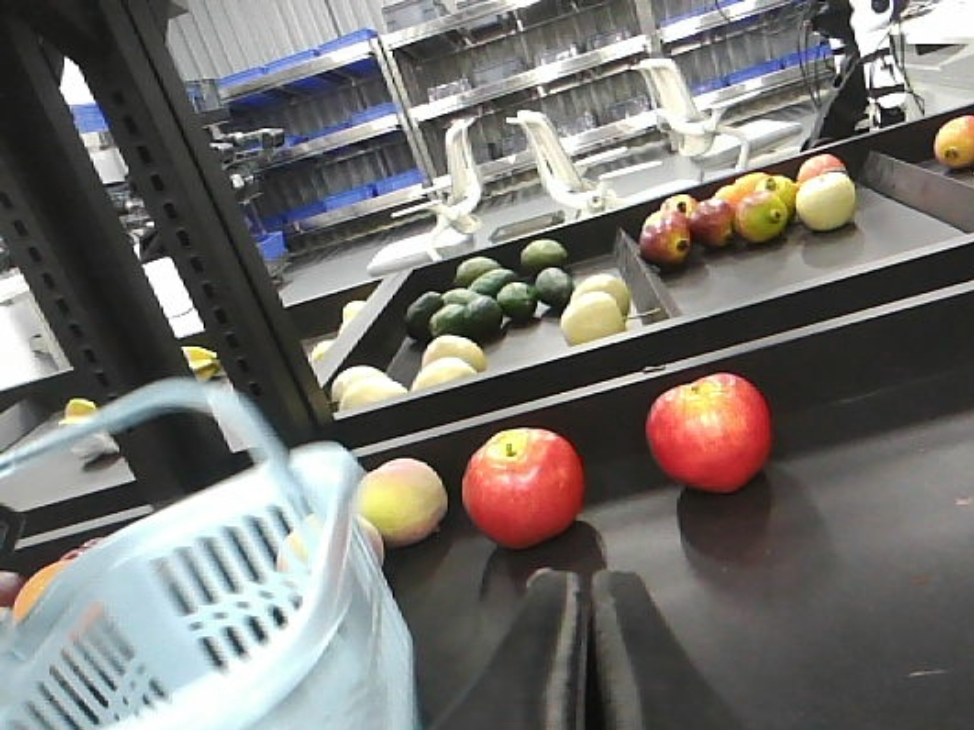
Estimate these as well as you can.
I need the approach-axis distance from the fingertips to the basket at pixel (210, 719). Roughly is fine. Around 18 centimetres.
Which side of the fingers is the basket at pixel (210, 719) on, and how far over? Roughly is fine. Left: 14 centimetres.
